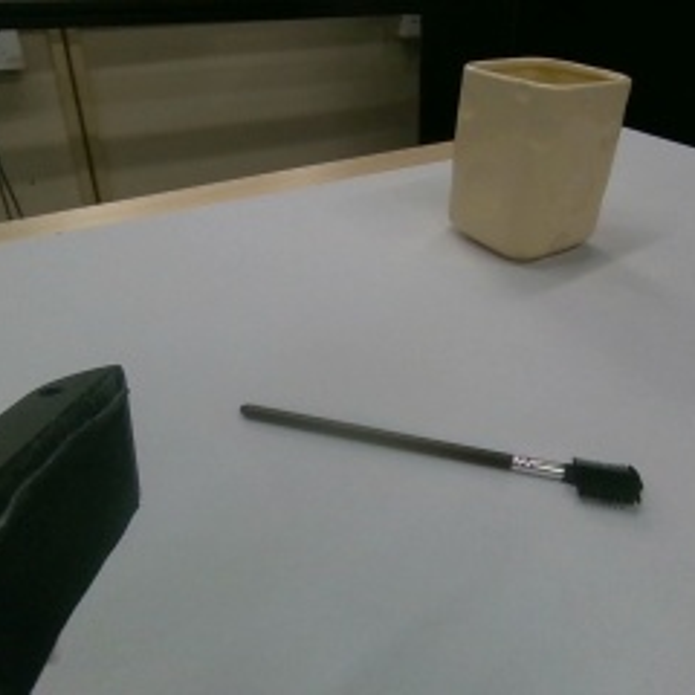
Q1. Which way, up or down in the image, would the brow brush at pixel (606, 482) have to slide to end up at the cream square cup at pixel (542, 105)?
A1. up

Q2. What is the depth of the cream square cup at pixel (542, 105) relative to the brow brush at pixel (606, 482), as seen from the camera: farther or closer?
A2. farther

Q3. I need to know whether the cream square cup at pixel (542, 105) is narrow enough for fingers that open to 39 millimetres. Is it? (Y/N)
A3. N

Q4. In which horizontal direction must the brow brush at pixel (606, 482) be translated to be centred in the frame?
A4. left

